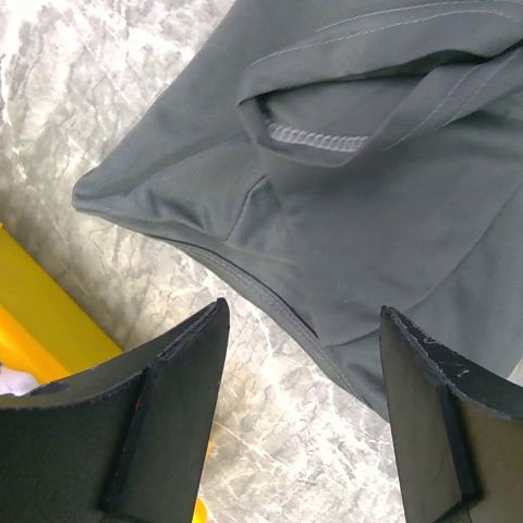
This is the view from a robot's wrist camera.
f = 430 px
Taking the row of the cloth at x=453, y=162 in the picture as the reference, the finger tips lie below it.
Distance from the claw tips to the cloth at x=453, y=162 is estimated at 0.099m.
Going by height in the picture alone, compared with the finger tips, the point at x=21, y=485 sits lower.
